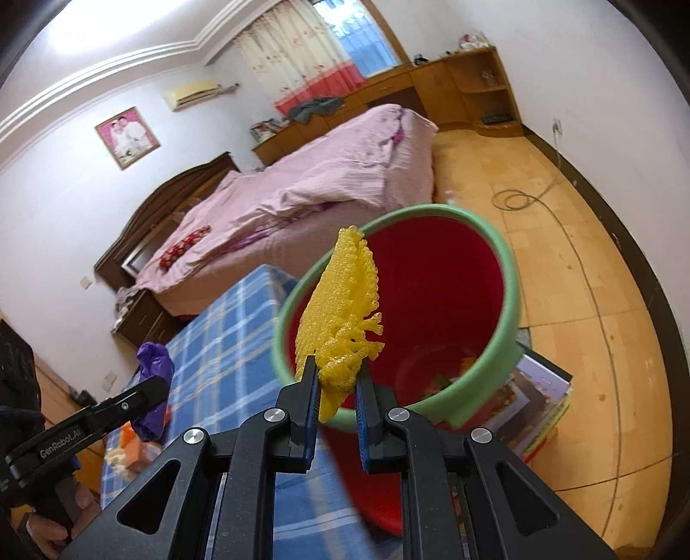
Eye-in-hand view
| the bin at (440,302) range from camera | 0.358 m |
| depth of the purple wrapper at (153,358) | 0.160 m |
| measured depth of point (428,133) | 1.702 m |
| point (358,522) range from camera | 0.130 m |
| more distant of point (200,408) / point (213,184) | Point (213,184) |
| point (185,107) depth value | 2.235 m |
